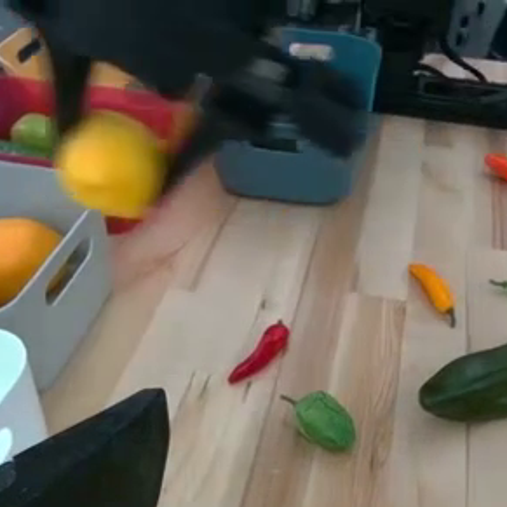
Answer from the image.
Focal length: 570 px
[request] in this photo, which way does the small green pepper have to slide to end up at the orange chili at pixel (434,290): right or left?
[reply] right
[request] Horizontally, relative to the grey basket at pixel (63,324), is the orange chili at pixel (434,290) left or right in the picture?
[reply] right
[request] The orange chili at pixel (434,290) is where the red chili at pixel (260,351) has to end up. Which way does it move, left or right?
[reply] right
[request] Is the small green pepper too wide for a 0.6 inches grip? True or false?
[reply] true
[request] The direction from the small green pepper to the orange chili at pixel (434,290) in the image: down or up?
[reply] up
